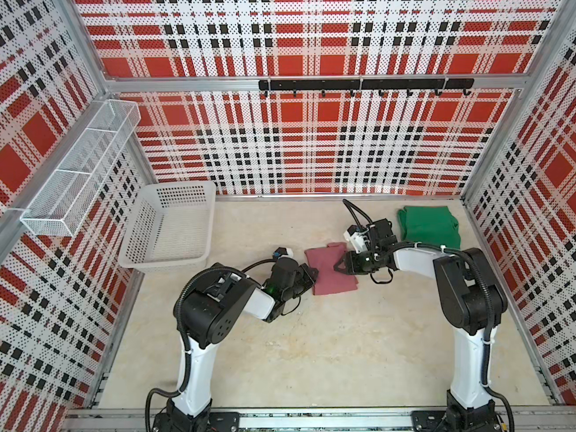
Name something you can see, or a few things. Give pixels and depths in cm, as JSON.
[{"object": "white plastic laundry basket", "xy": [169, 226], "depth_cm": 115.0}]
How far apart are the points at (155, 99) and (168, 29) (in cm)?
21.2
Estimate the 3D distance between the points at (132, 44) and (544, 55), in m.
1.08
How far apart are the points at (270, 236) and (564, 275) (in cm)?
83.4
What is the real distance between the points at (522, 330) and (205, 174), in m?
1.15
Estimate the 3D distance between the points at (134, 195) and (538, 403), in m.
1.31
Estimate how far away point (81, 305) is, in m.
0.83
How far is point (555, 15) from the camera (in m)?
0.80
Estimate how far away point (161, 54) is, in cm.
86.3
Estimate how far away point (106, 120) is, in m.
0.93
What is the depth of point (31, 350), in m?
0.68
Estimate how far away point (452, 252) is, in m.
0.63
